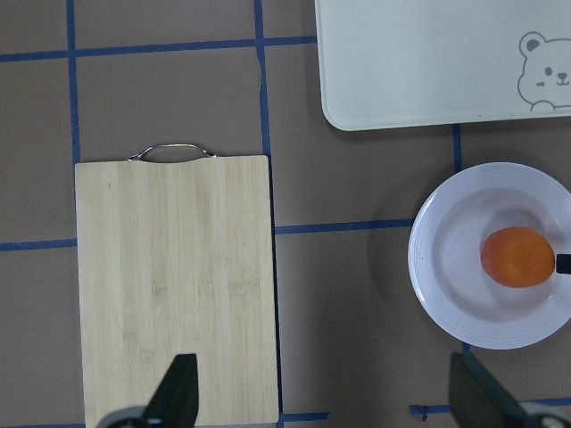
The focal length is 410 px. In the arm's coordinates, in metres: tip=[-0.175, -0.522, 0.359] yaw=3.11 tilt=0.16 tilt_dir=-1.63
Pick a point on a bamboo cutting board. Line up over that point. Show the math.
Bamboo cutting board: at (174, 285)
Going straight down, the gripper lands at: (299, 273)
Error right in the picture ≈ -0.157 m
Error up in the picture ≈ -0.013 m
Picture right, in the arm's axes = (cos(yaw), sin(yaw)) = (cos(3.11), sin(3.11)) = (-1.000, 0.032)
Picture up, in the arm's axes = (-sin(yaw), cos(yaw)) = (-0.032, -1.000)
Move = error right * picture right + error up * picture up = -0.157 * (-1.000, 0.032) + (-0.013) * (-0.032, -1.000) = (0.157, 0.008) m
Goal = tip + move = (-0.175, -0.522) + (0.157, 0.008) = (-0.018, -0.514) m
Length of the move = sqrt(0.157^2 + 0.008^2) = 0.157 m
Lined up already (within 0.02 m)? 0.157 >= 0.02, so no
